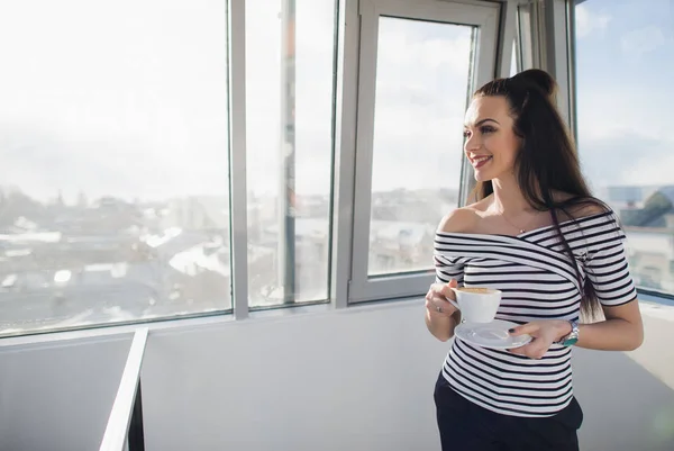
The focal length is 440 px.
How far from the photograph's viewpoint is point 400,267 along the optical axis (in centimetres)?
207

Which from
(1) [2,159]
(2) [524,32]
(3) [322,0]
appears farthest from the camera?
(2) [524,32]

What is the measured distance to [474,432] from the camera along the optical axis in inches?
39.7

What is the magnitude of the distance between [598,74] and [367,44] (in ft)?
3.75

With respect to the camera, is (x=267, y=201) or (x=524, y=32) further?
(x=524, y=32)

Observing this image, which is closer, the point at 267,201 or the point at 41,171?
the point at 41,171

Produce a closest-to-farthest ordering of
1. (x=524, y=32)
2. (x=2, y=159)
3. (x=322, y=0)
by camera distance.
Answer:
(x=2, y=159) < (x=322, y=0) < (x=524, y=32)

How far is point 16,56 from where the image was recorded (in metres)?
1.42

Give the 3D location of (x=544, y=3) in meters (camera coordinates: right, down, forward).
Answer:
(0.97, -1.03, 2.05)

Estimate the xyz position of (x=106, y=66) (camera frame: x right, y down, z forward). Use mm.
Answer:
(-801, -550, 1524)

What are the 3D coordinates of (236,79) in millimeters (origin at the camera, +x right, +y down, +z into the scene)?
(-365, -530, 1594)

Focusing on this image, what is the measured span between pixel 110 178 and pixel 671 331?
227 cm

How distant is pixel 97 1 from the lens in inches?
58.8

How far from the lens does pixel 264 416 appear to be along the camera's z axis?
1729 millimetres

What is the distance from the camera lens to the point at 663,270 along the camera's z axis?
1.91 m

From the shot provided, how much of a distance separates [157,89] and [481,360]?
1393 mm

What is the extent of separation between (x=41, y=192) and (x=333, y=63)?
1.18 metres

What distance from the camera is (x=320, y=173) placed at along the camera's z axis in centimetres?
187

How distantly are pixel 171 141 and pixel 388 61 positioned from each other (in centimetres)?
93

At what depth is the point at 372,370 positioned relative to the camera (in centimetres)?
186

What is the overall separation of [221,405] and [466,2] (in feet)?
6.28

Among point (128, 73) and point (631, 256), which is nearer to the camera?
point (128, 73)

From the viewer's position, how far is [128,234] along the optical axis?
1622 millimetres
